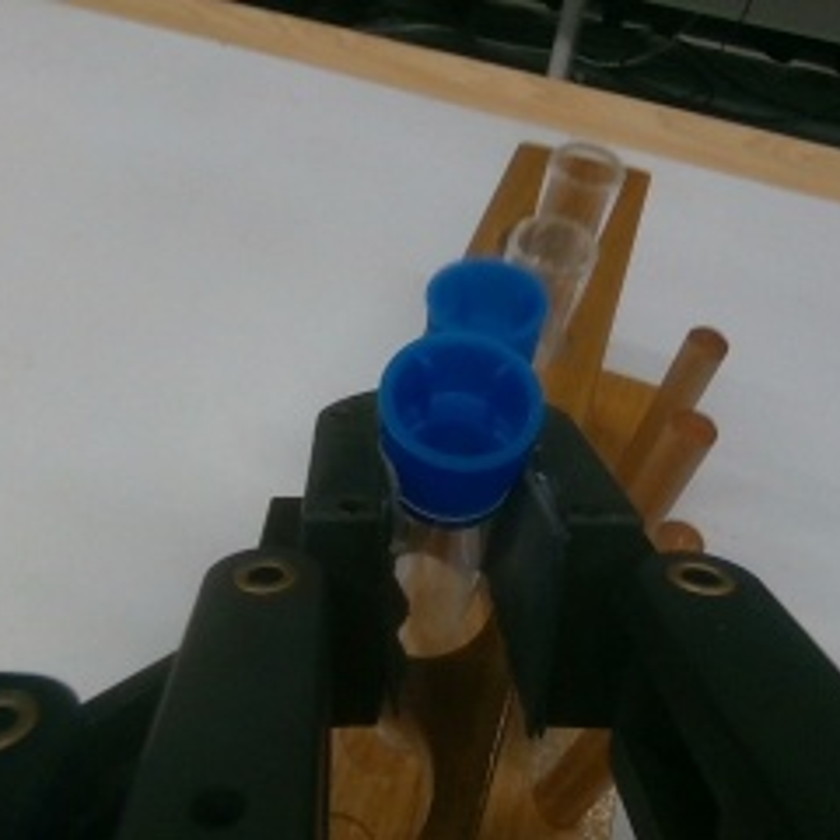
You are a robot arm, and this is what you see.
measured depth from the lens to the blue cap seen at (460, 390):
86 mm
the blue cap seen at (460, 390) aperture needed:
17 mm
